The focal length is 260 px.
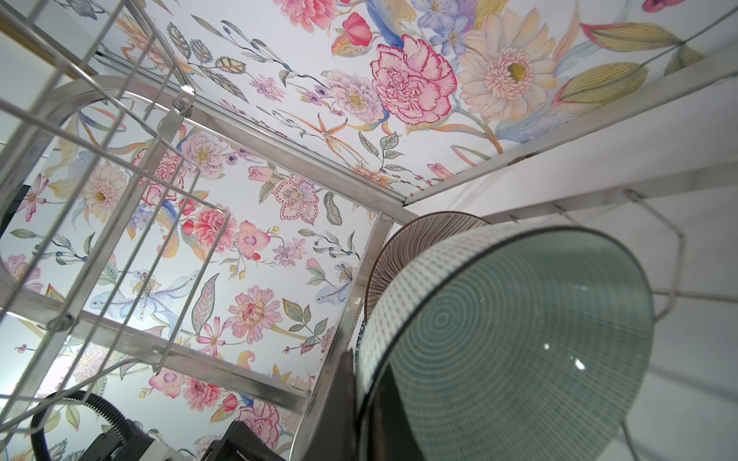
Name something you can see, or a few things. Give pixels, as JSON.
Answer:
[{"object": "pale green bowl", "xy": [507, 343]}, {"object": "pink radial-lined bowl", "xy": [415, 243]}]

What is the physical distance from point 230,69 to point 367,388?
64.4 cm

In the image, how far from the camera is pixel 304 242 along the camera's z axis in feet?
2.598

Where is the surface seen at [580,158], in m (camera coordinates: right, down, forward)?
(0.205, -0.052, 0.238)

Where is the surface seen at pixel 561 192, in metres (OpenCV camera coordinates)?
(0.191, -0.023, 0.242)

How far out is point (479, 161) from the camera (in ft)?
1.491

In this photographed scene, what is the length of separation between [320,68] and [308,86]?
2.71 inches

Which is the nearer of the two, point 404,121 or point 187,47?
point 404,121

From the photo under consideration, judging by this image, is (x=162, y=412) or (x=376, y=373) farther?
(x=162, y=412)

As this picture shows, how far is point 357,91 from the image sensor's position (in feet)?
1.430

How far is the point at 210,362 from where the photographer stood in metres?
0.190

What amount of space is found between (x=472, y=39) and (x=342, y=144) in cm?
42.1

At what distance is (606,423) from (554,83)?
0.287m

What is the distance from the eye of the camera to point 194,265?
73.2cm

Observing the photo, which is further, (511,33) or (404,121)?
(404,121)

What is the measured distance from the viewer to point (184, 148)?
2.456 feet

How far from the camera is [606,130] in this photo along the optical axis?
22.3cm

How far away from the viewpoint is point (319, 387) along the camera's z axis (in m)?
0.201
